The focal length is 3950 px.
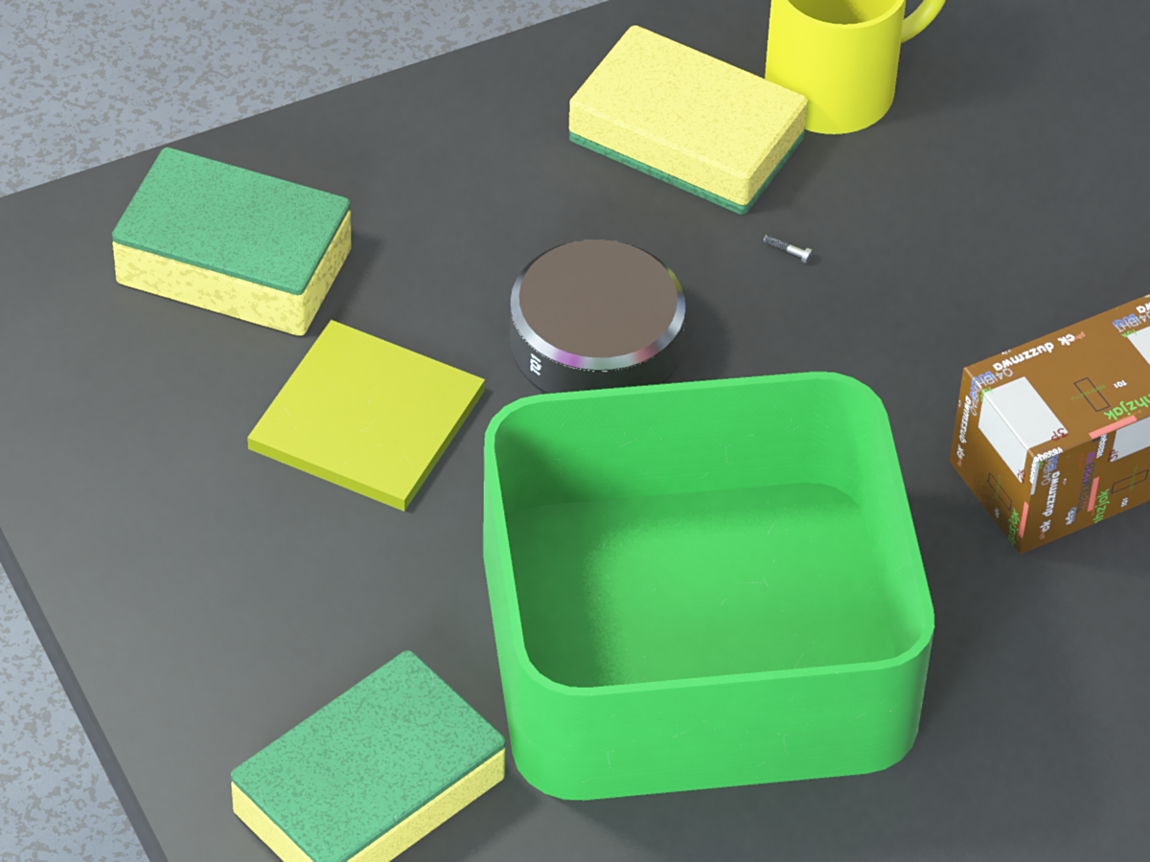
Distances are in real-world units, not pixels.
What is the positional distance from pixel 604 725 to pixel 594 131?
403mm

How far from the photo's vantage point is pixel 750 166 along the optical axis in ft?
6.50

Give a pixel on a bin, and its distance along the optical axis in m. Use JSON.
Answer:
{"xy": [703, 585], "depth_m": 1.844}

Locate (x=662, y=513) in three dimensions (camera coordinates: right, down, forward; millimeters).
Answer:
(42, 39, 1871)

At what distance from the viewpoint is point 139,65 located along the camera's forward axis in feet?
9.82

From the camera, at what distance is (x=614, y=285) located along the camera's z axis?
1.92 meters

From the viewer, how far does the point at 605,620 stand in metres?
1.83

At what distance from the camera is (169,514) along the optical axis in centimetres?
186.7

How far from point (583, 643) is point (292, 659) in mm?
134

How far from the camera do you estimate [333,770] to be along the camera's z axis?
68.46 inches

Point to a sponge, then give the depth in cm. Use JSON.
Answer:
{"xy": [232, 240], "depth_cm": 193.1}

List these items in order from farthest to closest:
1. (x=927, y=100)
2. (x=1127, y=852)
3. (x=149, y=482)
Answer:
(x=927, y=100) → (x=149, y=482) → (x=1127, y=852)

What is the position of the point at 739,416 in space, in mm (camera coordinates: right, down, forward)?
(77, -7, 1840)

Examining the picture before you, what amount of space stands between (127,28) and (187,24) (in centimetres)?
4.5

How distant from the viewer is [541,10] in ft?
9.98

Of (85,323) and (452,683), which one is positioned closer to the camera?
(452,683)

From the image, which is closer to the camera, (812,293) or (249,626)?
(249,626)

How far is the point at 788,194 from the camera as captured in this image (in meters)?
2.01

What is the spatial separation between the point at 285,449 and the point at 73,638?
142mm
